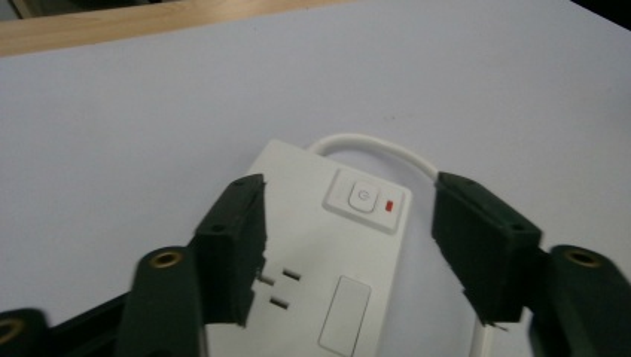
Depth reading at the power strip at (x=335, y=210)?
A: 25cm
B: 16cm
B
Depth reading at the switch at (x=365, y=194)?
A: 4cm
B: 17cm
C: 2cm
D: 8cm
B
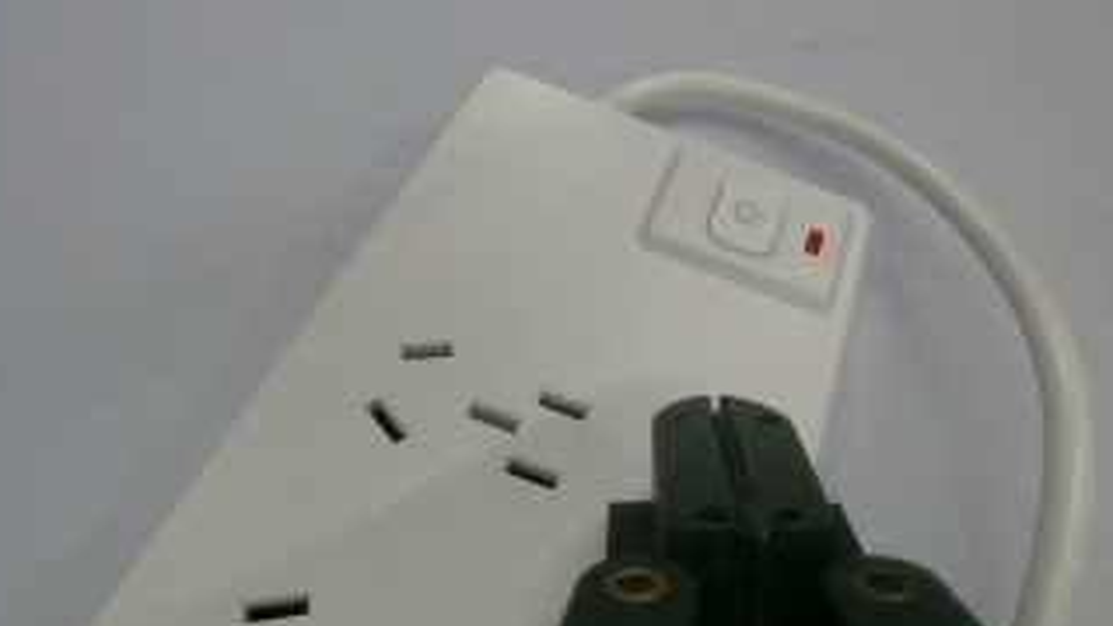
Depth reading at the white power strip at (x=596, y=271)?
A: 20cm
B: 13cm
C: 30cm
B
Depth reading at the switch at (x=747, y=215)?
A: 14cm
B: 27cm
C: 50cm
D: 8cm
A
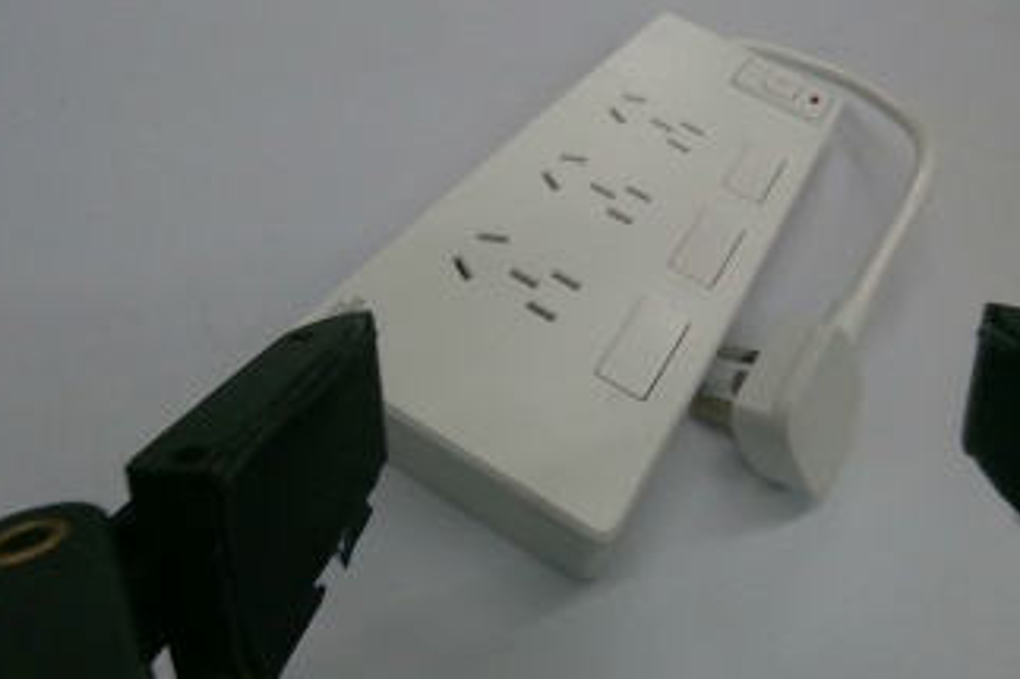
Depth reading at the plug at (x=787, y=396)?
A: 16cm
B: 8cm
A
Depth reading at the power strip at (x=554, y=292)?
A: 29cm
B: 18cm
B
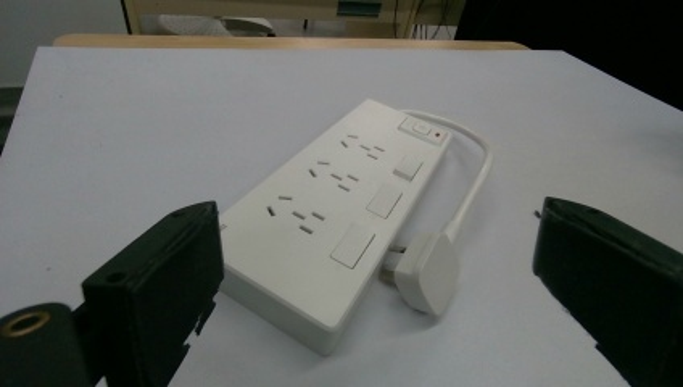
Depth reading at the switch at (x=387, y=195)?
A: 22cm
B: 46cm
A
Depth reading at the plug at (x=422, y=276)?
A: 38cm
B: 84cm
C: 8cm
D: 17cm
D
